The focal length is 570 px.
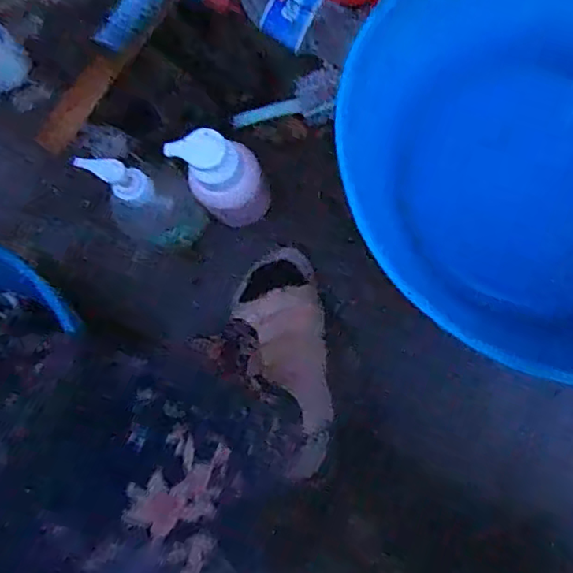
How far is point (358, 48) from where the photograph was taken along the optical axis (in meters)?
0.45

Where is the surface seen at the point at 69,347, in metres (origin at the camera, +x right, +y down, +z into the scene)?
(-0.242, 0.063, 0.708)

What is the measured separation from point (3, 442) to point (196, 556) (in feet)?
1.78

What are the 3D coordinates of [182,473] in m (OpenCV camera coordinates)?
(-0.040, 0.074, 0.253)

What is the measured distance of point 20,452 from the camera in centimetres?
72.8

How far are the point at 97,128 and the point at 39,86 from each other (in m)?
0.15

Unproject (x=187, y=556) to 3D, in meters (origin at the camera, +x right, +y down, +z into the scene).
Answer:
(-0.037, 0.106, 0.254)

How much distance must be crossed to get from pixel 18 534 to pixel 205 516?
0.58 m

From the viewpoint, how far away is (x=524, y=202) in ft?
1.98

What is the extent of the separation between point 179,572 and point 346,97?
0.34 m

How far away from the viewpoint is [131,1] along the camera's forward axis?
1.879 feet

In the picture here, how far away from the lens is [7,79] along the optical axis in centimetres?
67.6

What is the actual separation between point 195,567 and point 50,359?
50.5 cm

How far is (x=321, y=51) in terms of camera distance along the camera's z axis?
617 mm

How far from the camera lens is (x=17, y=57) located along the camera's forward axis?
668 millimetres

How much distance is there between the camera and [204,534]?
0.26 m

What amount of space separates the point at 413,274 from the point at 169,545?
0.30 m

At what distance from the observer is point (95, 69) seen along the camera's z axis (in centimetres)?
59.9
